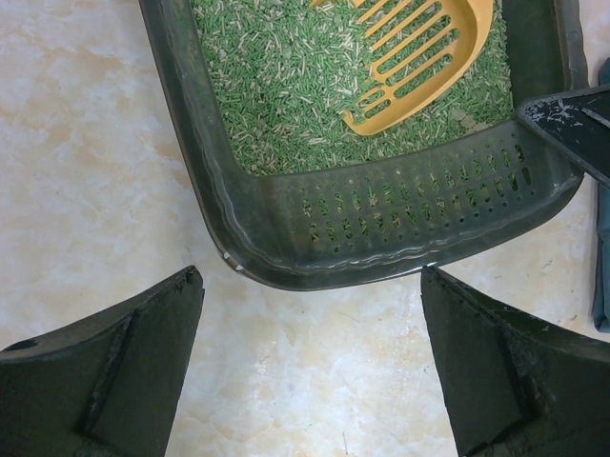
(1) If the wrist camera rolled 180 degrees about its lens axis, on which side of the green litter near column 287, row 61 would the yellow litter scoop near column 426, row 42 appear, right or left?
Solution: left
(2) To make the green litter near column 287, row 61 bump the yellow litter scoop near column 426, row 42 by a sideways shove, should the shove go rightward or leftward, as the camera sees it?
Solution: rightward
